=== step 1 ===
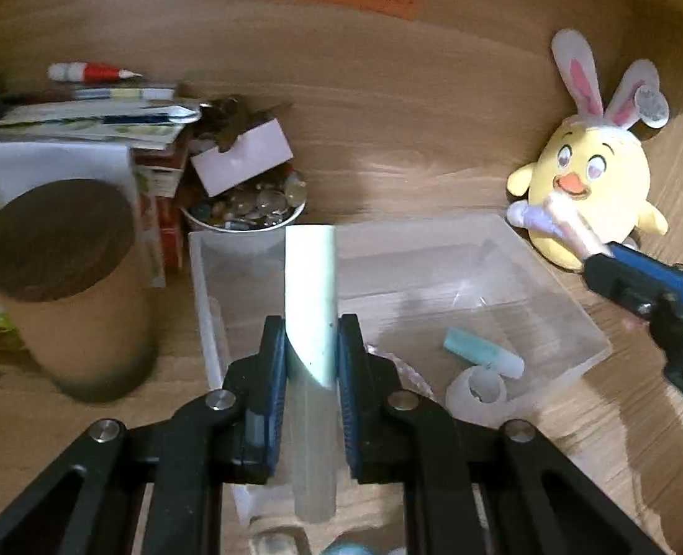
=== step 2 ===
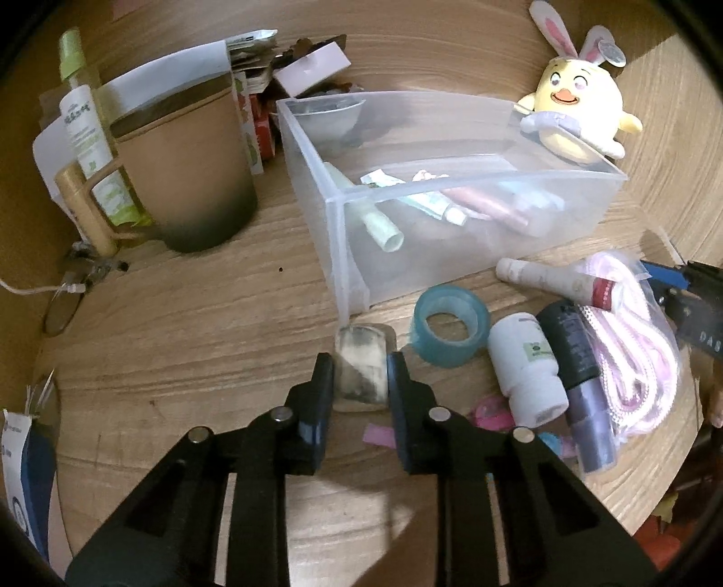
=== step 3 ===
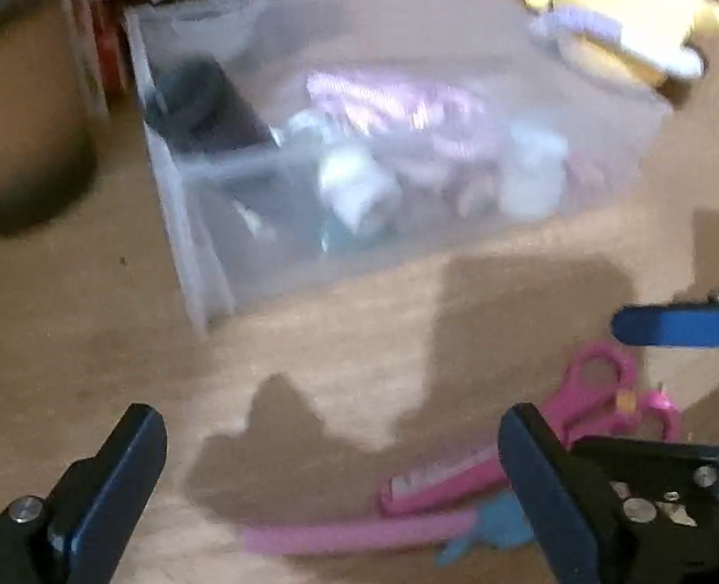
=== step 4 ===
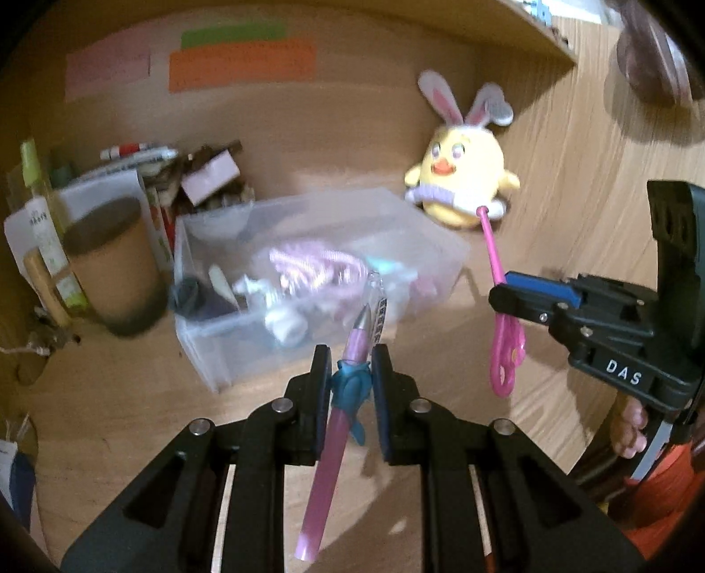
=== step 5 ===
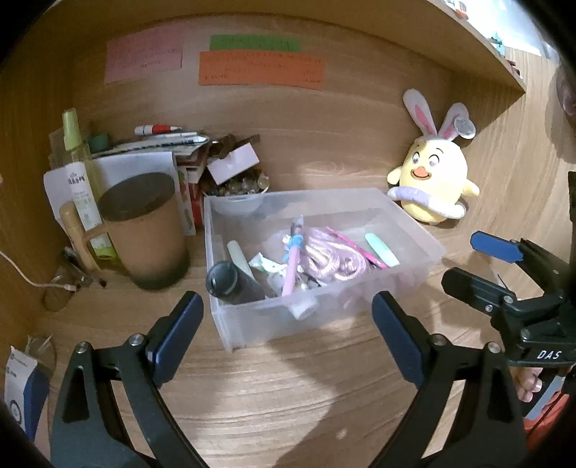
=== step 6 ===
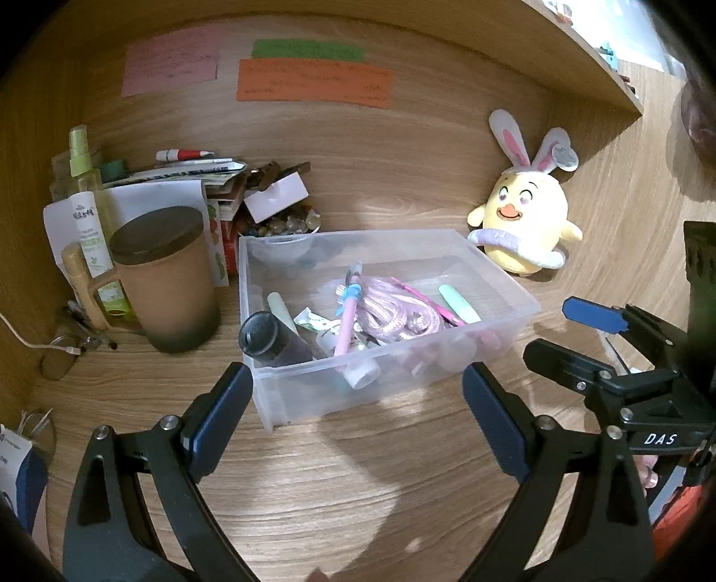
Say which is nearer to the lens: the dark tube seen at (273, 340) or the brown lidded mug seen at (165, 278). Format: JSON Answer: {"result": "dark tube"}
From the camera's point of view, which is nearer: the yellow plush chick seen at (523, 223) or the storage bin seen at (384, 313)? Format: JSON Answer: {"result": "storage bin"}
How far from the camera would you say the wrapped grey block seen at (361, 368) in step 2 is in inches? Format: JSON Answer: {"result_in": 5}
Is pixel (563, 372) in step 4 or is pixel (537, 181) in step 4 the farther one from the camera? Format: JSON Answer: {"result": "pixel (537, 181) in step 4"}
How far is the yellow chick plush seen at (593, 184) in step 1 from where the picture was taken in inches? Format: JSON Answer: {"result_in": 13}
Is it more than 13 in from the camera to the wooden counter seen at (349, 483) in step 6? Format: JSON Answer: {"result": false}
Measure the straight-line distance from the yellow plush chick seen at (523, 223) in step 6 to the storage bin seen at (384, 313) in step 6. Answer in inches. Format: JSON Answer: {"result_in": 11}
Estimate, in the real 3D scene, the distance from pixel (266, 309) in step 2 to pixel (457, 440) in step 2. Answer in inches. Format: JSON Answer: {"result_in": 5}
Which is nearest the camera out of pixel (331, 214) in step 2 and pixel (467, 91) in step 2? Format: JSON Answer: {"result": "pixel (331, 214) in step 2"}
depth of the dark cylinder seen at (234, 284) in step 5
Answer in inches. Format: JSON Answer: {"result_in": 5}
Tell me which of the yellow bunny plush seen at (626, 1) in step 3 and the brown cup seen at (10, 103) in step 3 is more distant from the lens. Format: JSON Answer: {"result": "yellow bunny plush"}
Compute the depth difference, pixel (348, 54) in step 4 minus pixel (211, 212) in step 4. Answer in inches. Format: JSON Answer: {"result_in": 2}
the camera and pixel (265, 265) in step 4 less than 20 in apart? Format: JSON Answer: {"result": true}
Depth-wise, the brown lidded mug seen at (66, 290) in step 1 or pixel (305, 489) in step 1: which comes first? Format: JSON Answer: {"result": "pixel (305, 489) in step 1"}
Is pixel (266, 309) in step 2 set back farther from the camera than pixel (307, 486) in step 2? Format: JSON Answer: {"result": true}
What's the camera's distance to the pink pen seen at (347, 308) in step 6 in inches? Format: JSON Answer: {"result_in": 8}
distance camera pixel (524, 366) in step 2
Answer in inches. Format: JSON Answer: {"result_in": 4}
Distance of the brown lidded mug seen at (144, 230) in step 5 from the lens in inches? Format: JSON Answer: {"result_in": 7}
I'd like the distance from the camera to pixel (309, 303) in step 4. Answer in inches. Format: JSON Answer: {"result_in": 7}
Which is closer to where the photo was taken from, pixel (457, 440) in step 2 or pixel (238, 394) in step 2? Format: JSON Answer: {"result": "pixel (457, 440) in step 2"}
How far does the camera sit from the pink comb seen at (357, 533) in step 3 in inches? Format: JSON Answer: {"result_in": 5}
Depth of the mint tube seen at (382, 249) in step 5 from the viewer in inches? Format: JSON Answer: {"result_in": 12}
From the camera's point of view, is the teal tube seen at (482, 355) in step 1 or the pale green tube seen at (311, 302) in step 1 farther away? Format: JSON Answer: {"result": "teal tube"}
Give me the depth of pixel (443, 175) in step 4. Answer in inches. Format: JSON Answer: {"result_in": 15}
